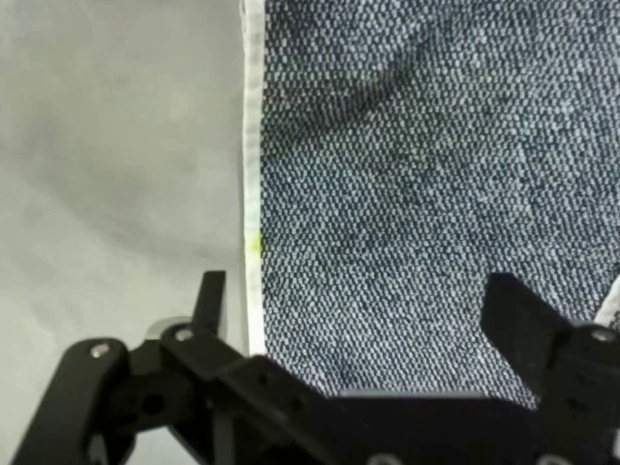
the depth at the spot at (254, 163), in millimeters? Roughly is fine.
228
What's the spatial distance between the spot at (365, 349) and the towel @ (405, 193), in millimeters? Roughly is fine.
89
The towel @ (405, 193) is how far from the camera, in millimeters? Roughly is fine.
239
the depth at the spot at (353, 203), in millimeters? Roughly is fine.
240
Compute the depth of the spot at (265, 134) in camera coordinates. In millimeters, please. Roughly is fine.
224
